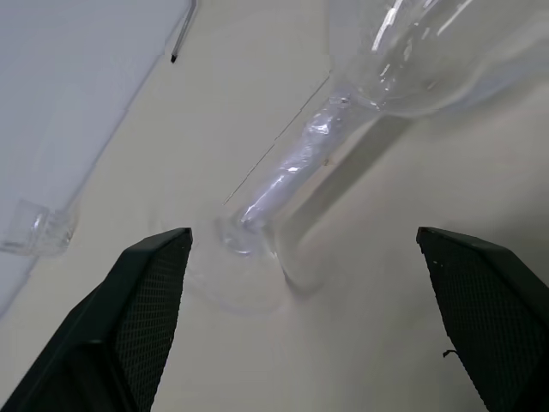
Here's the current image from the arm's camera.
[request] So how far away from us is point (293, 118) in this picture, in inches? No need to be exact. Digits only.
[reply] 7
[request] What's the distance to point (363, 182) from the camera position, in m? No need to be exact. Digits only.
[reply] 0.14
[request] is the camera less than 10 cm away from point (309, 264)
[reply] Nope.
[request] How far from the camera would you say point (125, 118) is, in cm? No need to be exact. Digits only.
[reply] 48
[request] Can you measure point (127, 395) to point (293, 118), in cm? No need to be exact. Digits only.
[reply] 15
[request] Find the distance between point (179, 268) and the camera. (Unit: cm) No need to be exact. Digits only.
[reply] 9
